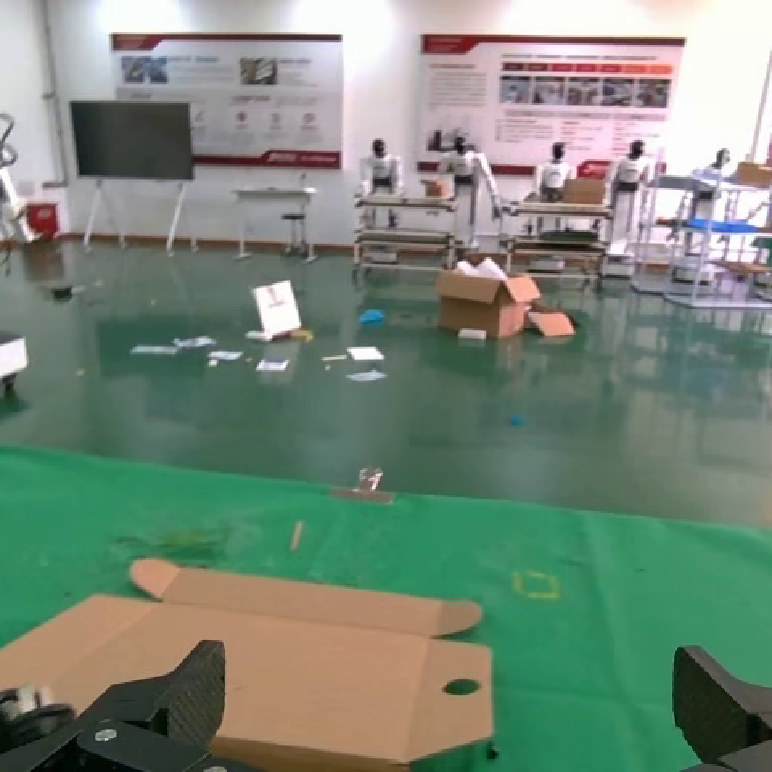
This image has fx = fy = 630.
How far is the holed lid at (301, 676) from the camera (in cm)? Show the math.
Actual size ≈ 32.3 cm
Edges: (19, 638), (492, 703)
Size in the image = √((492 - 19)² + (703 - 638)²) = 477 px
Distance from the camera = focal length · actual size / size in the image = 630 · 32.3 / 477 = 42.7 cm
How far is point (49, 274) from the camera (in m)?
5.59
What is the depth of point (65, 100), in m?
6.33
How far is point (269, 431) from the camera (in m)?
2.87
